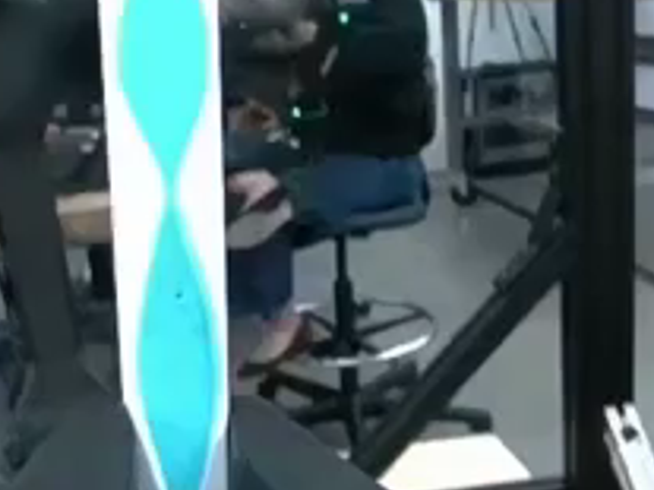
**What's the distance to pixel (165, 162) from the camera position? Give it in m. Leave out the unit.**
0.09

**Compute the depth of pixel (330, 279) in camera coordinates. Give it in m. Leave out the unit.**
3.28

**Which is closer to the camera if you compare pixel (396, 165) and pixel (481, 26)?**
pixel (396, 165)

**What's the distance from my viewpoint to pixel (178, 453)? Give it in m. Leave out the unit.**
0.09

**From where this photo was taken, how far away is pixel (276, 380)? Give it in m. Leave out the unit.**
2.81

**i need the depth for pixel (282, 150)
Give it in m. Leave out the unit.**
2.56

